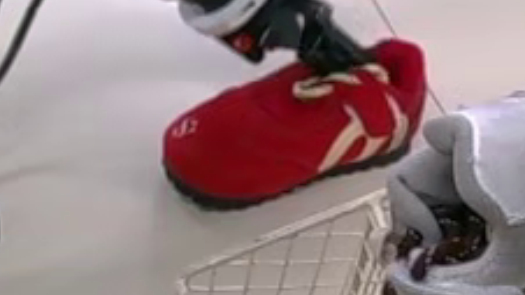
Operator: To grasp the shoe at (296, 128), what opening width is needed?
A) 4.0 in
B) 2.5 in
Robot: B
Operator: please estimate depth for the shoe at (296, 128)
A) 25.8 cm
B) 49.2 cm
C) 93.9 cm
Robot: B
